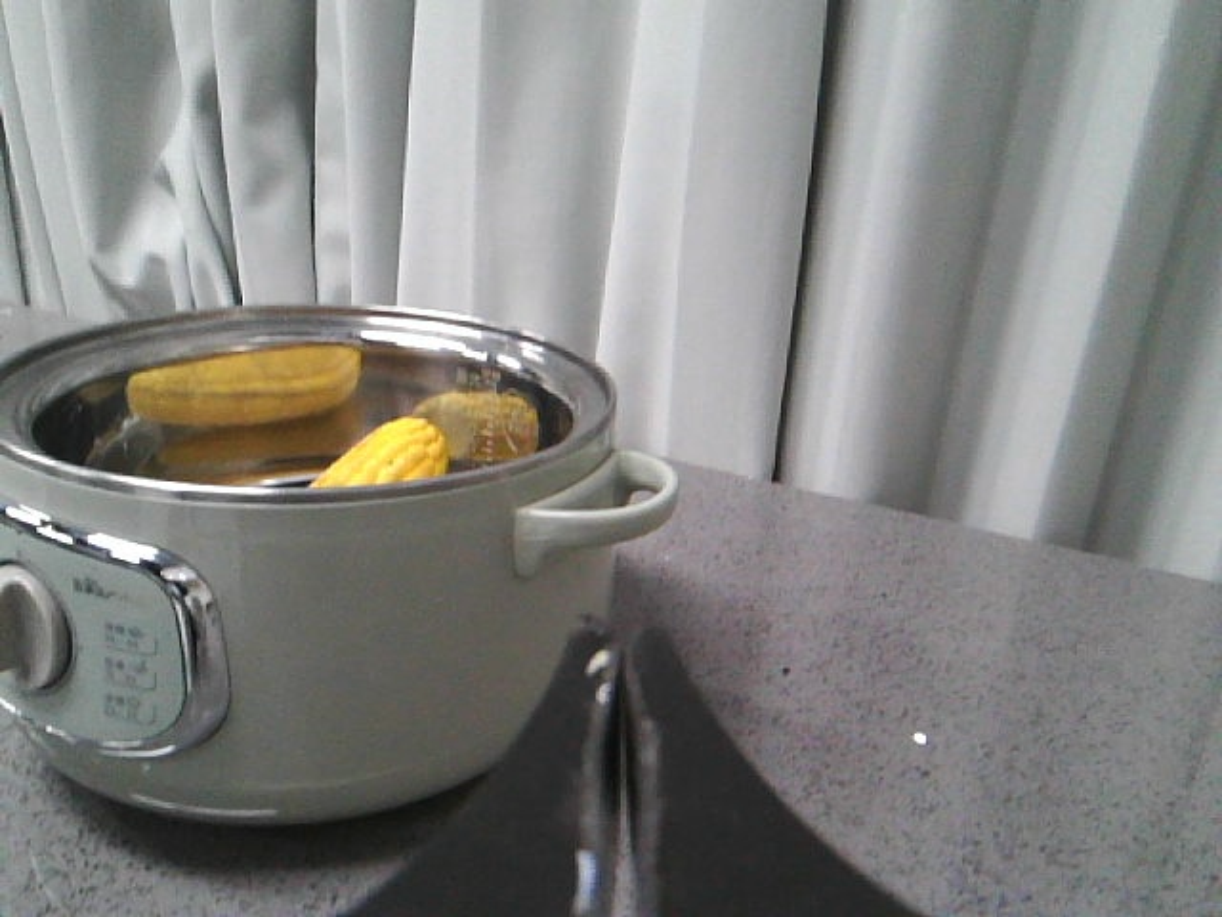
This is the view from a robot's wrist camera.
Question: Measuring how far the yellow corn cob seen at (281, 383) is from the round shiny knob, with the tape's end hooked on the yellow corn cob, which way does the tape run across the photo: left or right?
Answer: left

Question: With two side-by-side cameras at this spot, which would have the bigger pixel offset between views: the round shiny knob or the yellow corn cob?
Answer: the round shiny knob

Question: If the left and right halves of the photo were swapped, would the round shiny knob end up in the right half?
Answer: yes

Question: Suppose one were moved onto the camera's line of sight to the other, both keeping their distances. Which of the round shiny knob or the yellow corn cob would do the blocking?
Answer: the round shiny knob

